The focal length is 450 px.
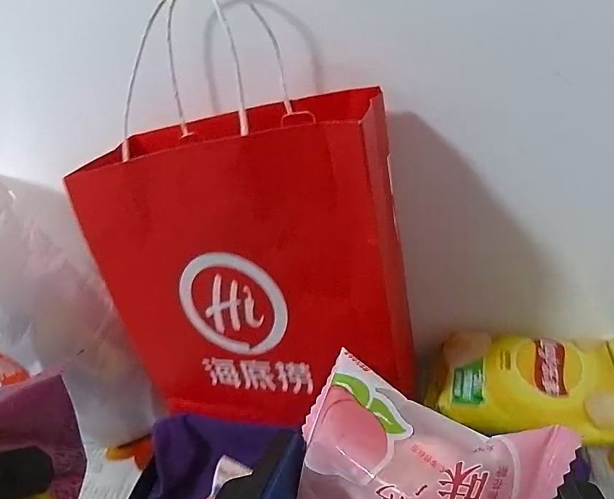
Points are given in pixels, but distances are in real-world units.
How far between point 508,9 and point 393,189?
0.168m

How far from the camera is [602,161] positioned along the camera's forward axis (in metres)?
0.291

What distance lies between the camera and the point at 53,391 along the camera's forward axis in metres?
0.149

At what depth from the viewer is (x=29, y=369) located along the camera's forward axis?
13.72 inches

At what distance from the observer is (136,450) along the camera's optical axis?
0.402 m

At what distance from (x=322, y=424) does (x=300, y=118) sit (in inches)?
10.16

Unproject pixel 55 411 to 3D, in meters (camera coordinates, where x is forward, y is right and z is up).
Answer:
(0.150, -0.105, -0.057)

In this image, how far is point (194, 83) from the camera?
346 mm

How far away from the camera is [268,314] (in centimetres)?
30.2

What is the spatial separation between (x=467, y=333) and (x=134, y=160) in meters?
0.313

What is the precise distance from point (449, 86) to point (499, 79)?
3.7 centimetres

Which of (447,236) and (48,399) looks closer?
(48,399)

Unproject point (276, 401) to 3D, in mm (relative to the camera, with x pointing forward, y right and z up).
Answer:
(342, -27, -119)

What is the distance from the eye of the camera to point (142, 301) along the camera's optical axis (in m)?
0.332

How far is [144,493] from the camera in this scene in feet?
1.056

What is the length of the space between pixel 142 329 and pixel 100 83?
22.4 cm

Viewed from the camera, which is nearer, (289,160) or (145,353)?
(289,160)

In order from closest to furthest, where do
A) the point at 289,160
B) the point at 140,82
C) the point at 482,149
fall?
the point at 289,160 < the point at 482,149 < the point at 140,82

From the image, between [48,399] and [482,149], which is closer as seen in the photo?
[48,399]

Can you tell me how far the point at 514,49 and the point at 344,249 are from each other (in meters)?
0.191

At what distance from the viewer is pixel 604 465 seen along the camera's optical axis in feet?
0.876

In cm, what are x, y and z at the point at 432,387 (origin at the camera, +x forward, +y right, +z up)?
(35.3, 10.4, -11.6)

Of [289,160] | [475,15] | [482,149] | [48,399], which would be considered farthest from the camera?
[482,149]
